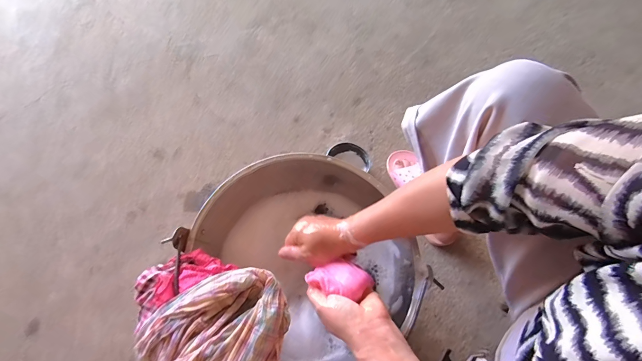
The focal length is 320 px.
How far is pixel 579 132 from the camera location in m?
0.242

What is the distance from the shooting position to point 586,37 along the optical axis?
0.980 m

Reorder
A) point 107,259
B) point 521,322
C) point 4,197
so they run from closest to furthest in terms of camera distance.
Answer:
point 521,322 → point 107,259 → point 4,197

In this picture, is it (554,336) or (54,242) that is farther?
(54,242)

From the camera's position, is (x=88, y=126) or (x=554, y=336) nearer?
(x=554, y=336)

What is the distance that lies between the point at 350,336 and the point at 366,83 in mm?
718

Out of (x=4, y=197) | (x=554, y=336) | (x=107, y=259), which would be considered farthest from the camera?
(x=4, y=197)

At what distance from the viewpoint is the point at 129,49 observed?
0.963 m

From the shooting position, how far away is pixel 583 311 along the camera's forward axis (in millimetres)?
241

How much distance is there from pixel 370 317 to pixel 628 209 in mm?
258

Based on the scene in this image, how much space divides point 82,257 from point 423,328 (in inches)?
30.94

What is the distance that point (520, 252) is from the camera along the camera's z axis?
42.7 cm

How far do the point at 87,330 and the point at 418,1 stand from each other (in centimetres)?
126.8

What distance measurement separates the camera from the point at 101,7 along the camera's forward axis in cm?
102.4

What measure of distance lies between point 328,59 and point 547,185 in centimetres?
76.0

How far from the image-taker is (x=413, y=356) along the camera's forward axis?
0.343 meters

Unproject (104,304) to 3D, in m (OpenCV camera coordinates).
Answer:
(-0.488, 0.280, 0.720)

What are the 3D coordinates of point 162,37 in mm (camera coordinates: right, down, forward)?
(-481, -433, 971)

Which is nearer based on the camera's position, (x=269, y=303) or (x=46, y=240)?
(x=269, y=303)

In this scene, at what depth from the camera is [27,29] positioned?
3.382ft

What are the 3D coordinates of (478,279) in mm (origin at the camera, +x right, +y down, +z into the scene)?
(359, 226, 729)

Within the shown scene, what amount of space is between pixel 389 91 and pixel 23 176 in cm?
100.4

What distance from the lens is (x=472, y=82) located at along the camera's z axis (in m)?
0.399
